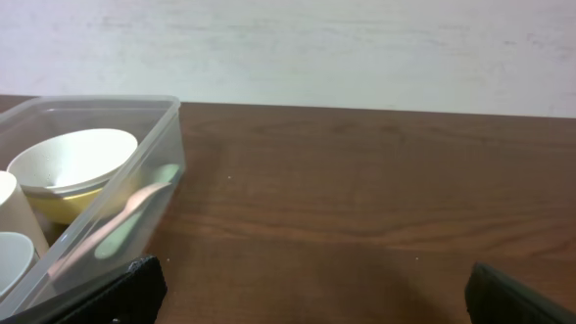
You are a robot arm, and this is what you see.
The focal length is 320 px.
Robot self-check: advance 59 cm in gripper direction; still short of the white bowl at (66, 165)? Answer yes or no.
no
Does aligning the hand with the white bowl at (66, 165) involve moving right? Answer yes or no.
no
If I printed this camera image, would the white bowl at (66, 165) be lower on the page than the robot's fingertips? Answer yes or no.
no
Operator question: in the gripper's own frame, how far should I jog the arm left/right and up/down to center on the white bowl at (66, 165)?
left 28.0 cm, down 7.4 cm
